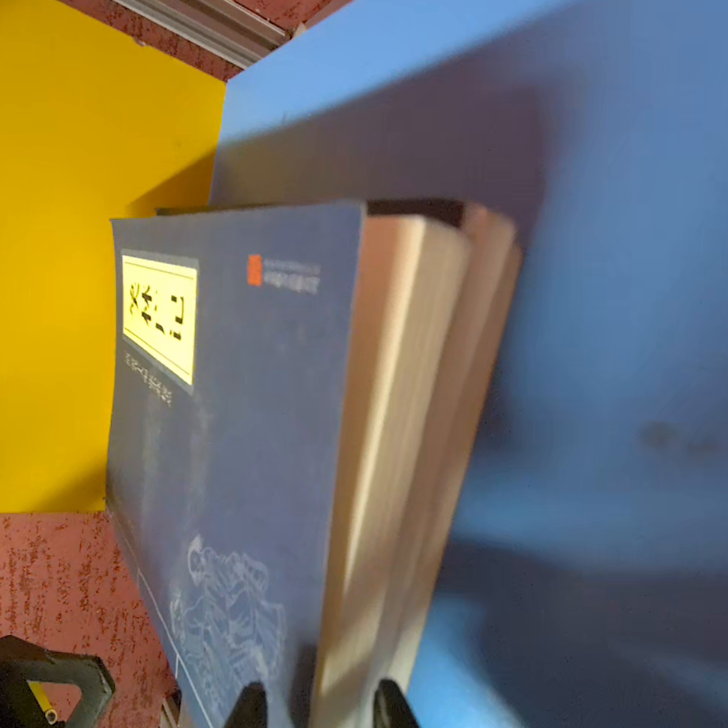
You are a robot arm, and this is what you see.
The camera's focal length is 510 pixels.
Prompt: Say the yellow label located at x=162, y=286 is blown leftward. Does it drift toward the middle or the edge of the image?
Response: the edge

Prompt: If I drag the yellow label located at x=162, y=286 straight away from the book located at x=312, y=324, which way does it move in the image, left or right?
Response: left

